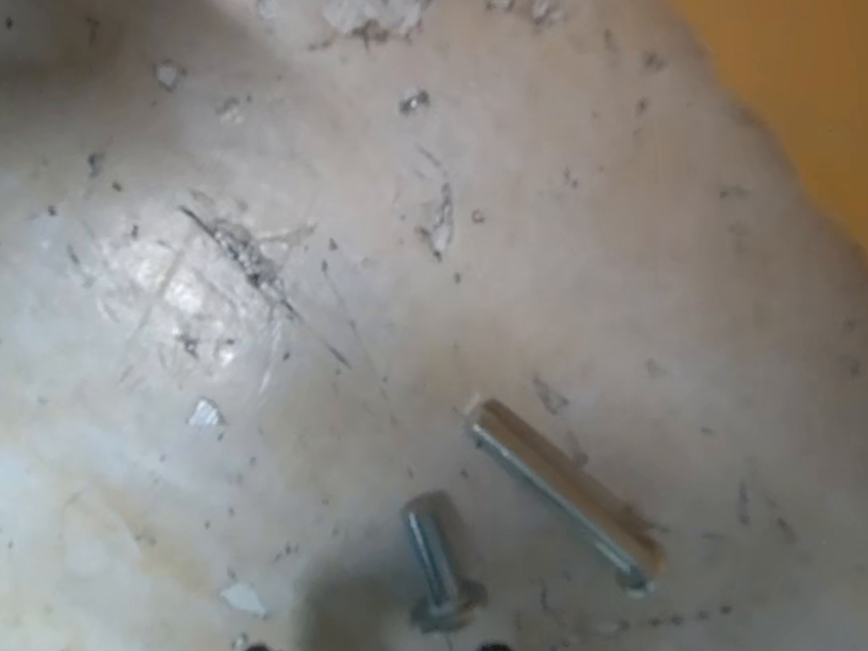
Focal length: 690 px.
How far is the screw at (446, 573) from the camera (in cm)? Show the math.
Physical size ≈ 2.1 cm
Opposite edges: (439, 492), (451, 630)
Size in pixels = √((451 − 439)² + (630 − 492)²) = 139 px
Depth = focal length × physical size / size in pixels = 690 × 2.1 / 139 = 10.4 cm
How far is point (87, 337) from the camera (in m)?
0.096
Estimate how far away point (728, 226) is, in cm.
8.8
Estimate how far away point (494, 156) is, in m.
0.088
